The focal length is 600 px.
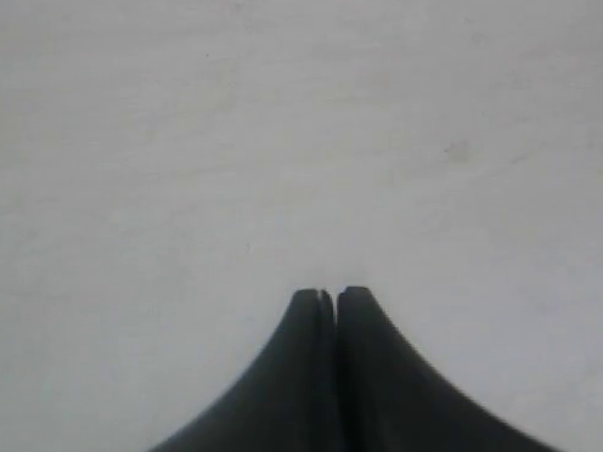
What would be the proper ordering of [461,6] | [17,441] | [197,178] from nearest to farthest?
[17,441] → [197,178] → [461,6]

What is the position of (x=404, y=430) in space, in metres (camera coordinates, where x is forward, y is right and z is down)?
(0.067, 0.011, 0.023)

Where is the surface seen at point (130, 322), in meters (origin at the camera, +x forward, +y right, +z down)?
(0.312, -0.086, 0.049)

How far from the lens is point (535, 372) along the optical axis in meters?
0.302

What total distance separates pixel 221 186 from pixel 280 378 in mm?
268

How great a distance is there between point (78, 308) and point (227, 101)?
147 mm

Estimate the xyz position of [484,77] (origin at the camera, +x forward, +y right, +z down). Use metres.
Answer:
(0.378, 0.118, -0.096)

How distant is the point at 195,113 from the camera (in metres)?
0.365

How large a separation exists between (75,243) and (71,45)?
0.451ft

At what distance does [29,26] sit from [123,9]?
5.9 cm

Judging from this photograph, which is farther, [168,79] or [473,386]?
[168,79]

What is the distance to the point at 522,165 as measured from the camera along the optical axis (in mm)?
351

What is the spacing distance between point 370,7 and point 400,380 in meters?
0.364

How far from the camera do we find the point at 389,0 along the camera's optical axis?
0.404 meters

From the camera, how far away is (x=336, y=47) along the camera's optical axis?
387 mm

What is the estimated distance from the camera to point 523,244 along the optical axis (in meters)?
0.330

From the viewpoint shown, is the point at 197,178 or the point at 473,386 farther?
the point at 197,178

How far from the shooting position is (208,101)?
0.369 metres

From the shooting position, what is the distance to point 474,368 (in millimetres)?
302

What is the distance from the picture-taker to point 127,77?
0.375m

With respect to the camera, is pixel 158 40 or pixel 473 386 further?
pixel 158 40

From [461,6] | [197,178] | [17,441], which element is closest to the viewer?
[17,441]

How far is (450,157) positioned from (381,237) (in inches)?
2.73
